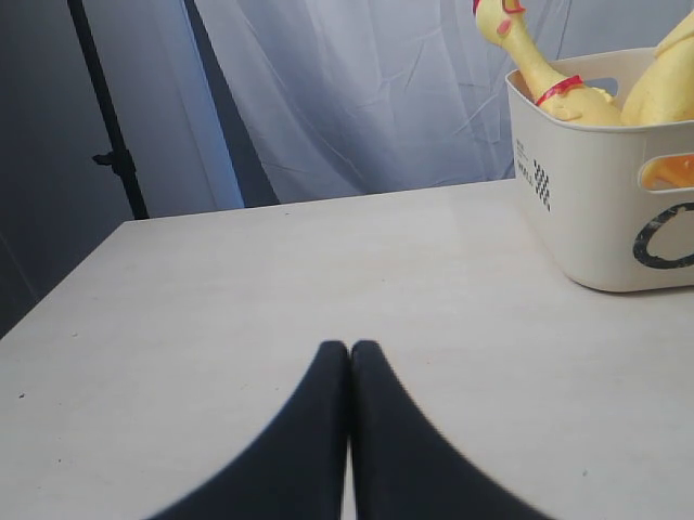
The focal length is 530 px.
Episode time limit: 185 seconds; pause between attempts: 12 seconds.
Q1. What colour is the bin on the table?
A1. Cream or off-white

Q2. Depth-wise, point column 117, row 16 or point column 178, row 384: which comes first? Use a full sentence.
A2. When point column 117, row 16 and point column 178, row 384 are compared by distance to the camera, the closer is point column 178, row 384.

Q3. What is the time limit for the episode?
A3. 185 seconds

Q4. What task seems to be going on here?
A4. It looks like a task of moving rubber chicken toys into or out of a bin, though the photo alone doesn't show which.

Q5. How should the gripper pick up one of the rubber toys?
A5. Grip it gently around its narrow neck and lift it slowly so it doesn't snag on the others.

